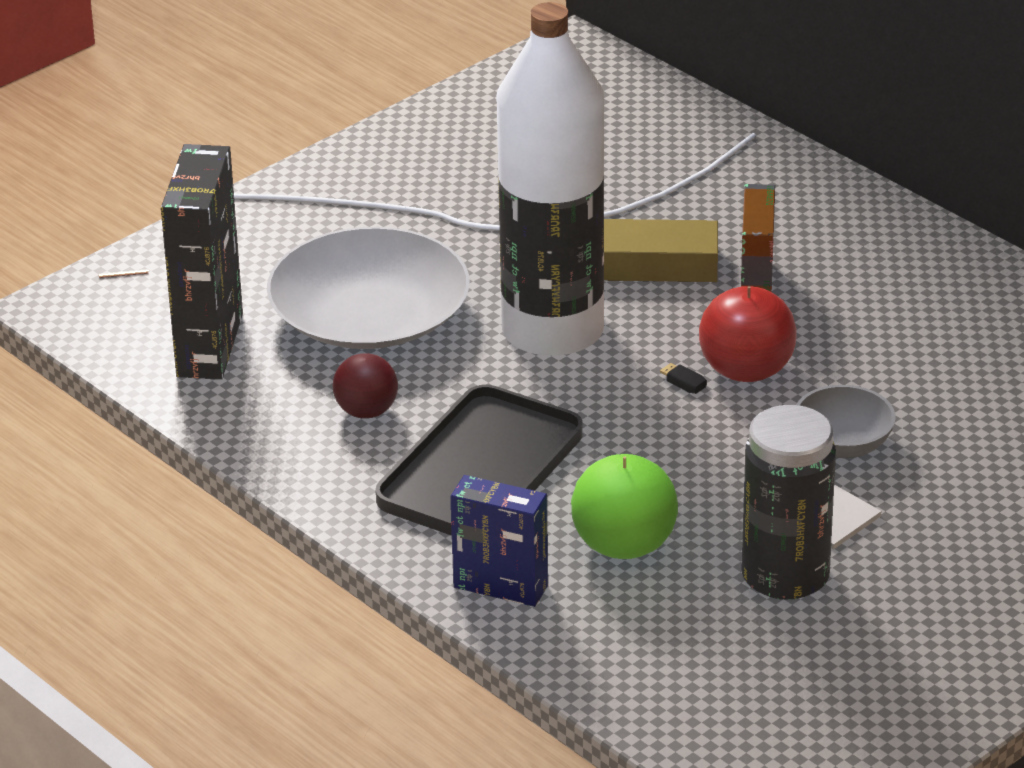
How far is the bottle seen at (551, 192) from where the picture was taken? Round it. 2.8 m.
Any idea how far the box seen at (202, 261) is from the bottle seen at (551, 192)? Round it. Straight line: 0.3 m.
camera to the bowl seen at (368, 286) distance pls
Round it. That's 3.0 m.
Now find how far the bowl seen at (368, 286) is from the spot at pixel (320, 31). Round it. Somewhere around 2.2 m.
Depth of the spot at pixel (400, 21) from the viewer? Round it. Maybe 5.2 m.
